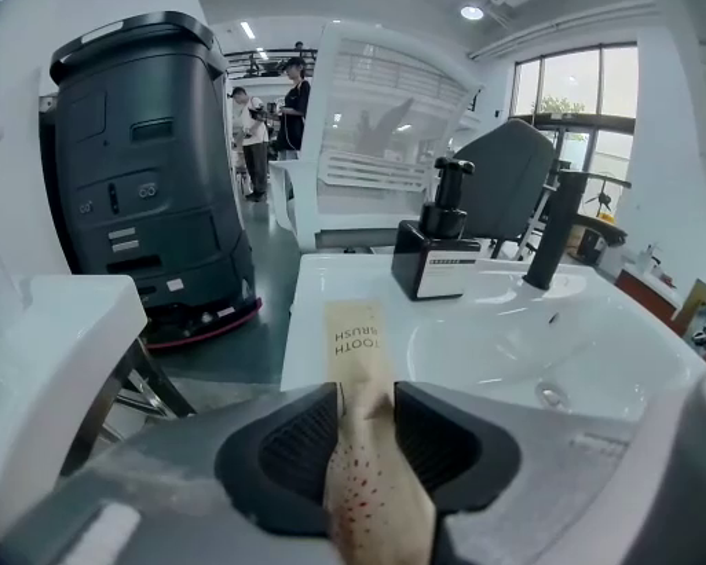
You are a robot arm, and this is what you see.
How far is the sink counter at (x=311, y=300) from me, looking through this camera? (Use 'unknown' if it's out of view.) 19.0 centimetres.
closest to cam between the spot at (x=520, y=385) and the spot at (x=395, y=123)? The spot at (x=520, y=385).
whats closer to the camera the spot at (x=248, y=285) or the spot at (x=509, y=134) The spot at (x=509, y=134).
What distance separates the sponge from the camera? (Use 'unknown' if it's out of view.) unknown
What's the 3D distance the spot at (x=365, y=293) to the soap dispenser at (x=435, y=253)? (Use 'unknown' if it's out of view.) 7.7 centimetres.
